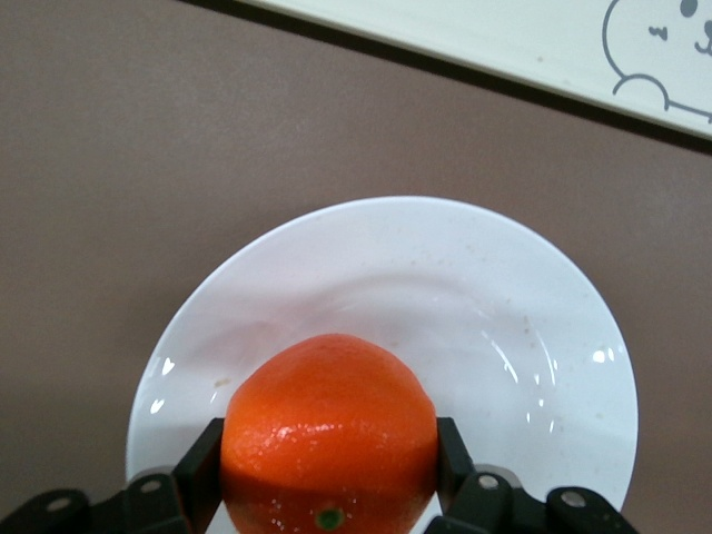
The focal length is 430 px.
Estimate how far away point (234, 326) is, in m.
0.182
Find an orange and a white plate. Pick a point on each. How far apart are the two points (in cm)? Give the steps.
Orange: at (329, 447), depth ≈ 12.3 cm
White plate: at (505, 333), depth ≈ 20.0 cm
Gap across the image ≈ 7.9 cm
Depth gap = 20.0 − 12.3 = 7.7 cm
Distance = √(gap across the image² + depth gap²) = √(7.9² + 7.7²) = 11.0 cm
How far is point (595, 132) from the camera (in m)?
0.212
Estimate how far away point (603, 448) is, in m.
0.200
